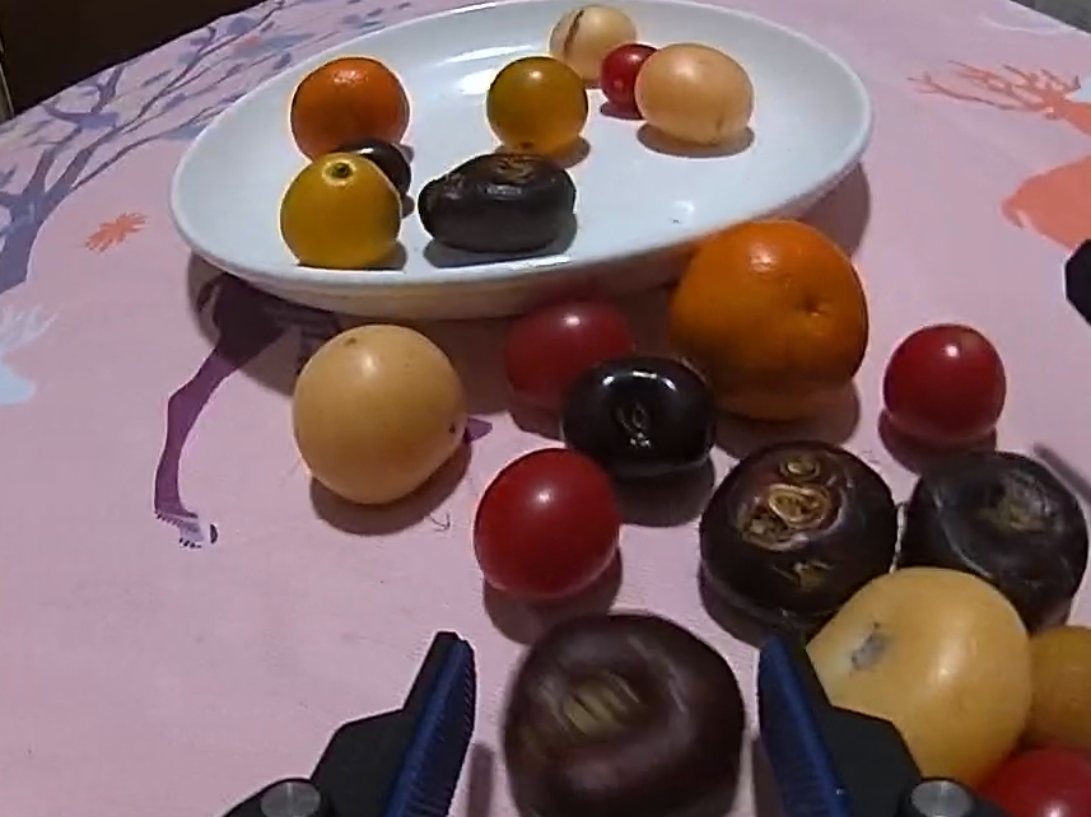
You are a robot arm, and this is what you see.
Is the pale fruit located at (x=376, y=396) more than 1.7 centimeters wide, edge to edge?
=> yep
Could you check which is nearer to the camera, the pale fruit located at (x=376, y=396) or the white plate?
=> the pale fruit
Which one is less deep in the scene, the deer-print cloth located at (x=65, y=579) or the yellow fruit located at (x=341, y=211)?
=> the deer-print cloth
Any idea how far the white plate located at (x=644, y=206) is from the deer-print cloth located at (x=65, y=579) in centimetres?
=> ~20.8 centimeters
